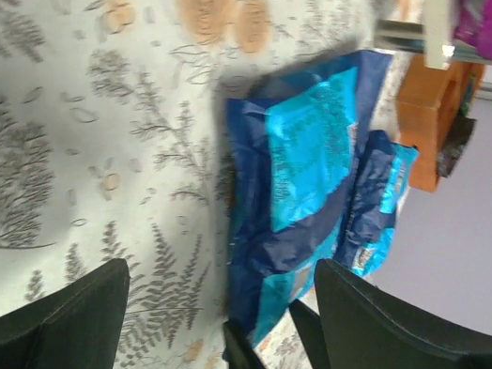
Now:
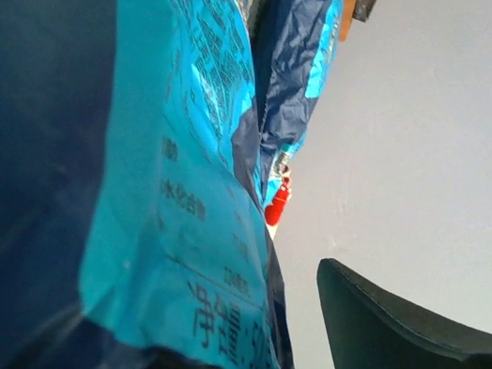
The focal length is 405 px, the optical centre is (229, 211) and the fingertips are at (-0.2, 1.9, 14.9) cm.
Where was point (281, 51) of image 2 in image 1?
[363, 181]
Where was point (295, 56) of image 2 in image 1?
[372, 185]
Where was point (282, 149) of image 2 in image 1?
[363, 246]
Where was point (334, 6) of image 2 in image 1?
[400, 158]
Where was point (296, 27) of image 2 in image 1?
[373, 168]
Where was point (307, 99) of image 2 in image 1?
[381, 213]
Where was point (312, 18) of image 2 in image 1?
[383, 164]
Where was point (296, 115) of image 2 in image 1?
[373, 222]
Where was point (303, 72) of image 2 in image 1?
[378, 195]
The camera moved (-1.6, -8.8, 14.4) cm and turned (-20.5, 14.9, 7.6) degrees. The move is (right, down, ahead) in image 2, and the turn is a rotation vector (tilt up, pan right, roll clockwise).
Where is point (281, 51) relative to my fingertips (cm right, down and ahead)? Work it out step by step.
Same point in image 1: (363, 181)
Lens distortion: small
Without the rotation = (363, 181) rotated by (20.5, -14.9, -7.6) degrees = (245, 18)
Disparity in x = 245 - 281 = -36 px
Pixels from centre = 245 - 229 = 16 px
Depth = (focal length * move right - pixels from centre * move ahead) / disparity = (405 * (-1.6) - 16 * 14.4) / (-36) = (-648 - 230.4) / (-36) = -878.4 / (-36) = 24.4 cm
Right of the camera = (x - centre x) * depth / focal length = (281 - 229) * 24.4 / 405 = 3.1 cm
Down from the camera = (y - centre y) * depth / focal length = (51 - 211) * 24.4 / 405 = -9.6 cm
Offset = (right, down, depth) - fingertips = (3.1, -9.6, 24.4) - (-0.2, 1.9, 14.9) = (3.3, -11.5, 9.5) cm
Between the fingers? no
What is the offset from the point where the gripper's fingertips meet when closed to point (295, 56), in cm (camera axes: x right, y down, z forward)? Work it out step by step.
Same point in image 1: (372, 185)
Lens distortion: small
Without the rotation = (372, 185) rotated by (20.5, -14.9, -7.6) degrees = (254, 22)
Disparity in x = 254 - 295 = -41 px
Pixels from centre = 254 - 229 = 25 px
Depth = (focal length * move right - pixels from centre * move ahead) / disparity = (405 * (-1.6) - 25 * 14.4) / (-41) = (-648 - 360) / (-41) = -1008 / (-41) = 24.6 cm
Right of the camera = (x - centre x) * depth / focal length = (295 - 229) * 24.6 / 405 = 4.0 cm
Down from the camera = (y - centre y) * depth / focal length = (56 - 211) * 24.6 / 405 = -9.4 cm
Offset = (right, down, depth) - fingertips = (4.0, -9.4, 24.6) - (-0.2, 1.9, 14.9) = (4.2, -11.3, 9.7) cm
Between the fingers? no
